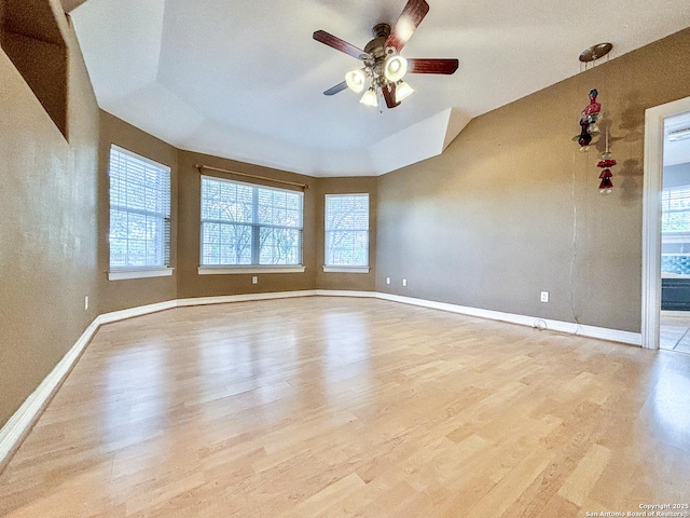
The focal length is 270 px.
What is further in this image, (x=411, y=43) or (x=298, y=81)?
(x=298, y=81)

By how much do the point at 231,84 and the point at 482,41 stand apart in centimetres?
264

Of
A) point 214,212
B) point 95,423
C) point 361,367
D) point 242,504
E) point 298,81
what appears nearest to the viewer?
point 242,504

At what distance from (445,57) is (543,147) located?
59.9 inches

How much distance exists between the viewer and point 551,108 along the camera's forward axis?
307 centimetres

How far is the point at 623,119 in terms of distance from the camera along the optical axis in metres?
2.60

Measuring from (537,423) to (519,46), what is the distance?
10.1 feet

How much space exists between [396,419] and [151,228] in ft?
13.3

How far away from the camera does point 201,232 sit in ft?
14.6

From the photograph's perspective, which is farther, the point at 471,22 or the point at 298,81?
the point at 298,81

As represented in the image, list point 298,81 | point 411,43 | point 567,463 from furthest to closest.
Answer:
point 298,81
point 411,43
point 567,463

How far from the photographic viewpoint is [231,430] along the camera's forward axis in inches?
49.8

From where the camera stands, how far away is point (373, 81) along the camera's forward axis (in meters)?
2.60

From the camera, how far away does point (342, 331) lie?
2.98 meters

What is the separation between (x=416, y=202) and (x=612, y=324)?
9.66 ft

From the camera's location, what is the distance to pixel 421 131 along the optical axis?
4160mm

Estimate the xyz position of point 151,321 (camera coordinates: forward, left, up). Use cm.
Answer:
(334, 236, -75)

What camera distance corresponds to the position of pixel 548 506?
88 centimetres

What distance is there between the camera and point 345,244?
5660 mm

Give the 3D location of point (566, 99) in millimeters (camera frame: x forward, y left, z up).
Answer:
(2959, -2388, 1714)

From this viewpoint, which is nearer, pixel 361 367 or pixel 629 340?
pixel 361 367

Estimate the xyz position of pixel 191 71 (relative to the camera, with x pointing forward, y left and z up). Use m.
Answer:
(2.93, 1.64, 1.99)

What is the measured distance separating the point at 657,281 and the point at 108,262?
5.57m
